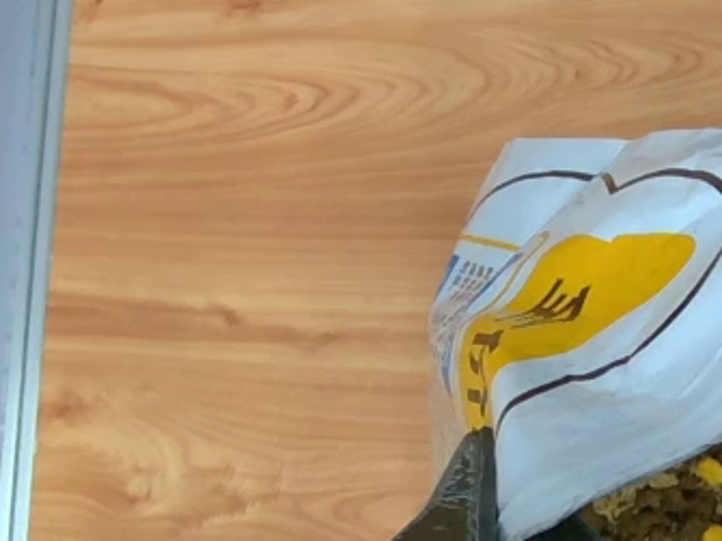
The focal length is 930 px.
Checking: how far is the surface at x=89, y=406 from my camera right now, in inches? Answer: The surface at x=89, y=406 sits about 20.4 inches away.
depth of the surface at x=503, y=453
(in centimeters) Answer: Its depth is about 11.6 centimeters.
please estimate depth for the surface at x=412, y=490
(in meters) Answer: About 0.440 meters.
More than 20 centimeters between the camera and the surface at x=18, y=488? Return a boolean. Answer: True
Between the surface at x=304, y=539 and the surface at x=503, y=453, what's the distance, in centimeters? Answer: About 36.2 centimeters apart.
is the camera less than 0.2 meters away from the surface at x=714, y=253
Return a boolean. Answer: True
